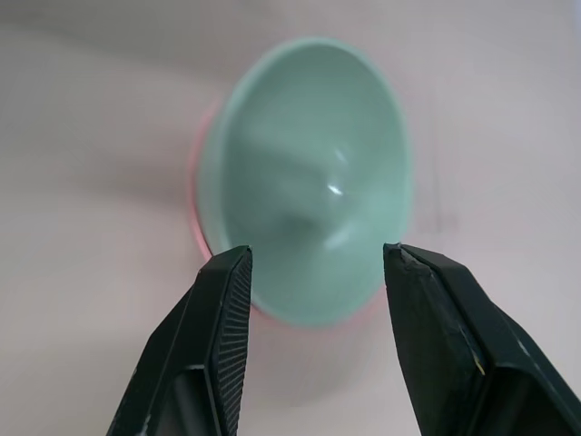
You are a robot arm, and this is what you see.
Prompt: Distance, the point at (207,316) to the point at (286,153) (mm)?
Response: 151 millimeters.

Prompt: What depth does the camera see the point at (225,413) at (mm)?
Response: 66 millimeters.

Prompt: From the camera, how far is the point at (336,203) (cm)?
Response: 22.9 centimeters.

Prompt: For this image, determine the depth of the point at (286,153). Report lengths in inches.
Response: 8.1 inches.

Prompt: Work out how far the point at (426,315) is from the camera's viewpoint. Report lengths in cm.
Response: 7.0 centimeters.

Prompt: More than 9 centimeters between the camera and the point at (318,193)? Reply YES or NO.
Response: YES.

